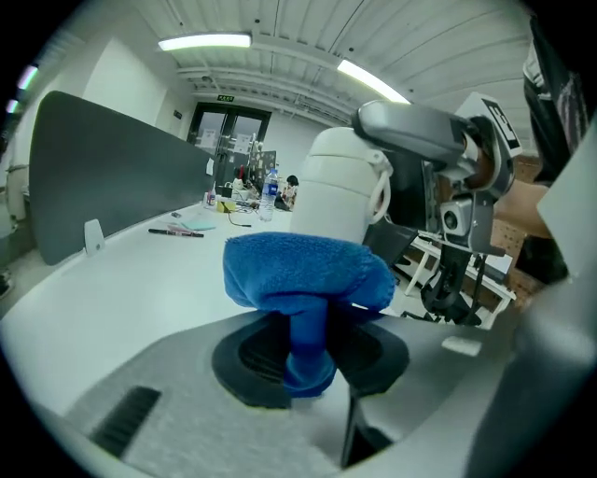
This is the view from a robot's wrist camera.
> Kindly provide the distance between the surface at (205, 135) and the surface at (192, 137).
0.338 m
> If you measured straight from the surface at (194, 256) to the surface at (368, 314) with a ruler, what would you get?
0.302 m
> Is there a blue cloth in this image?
Yes
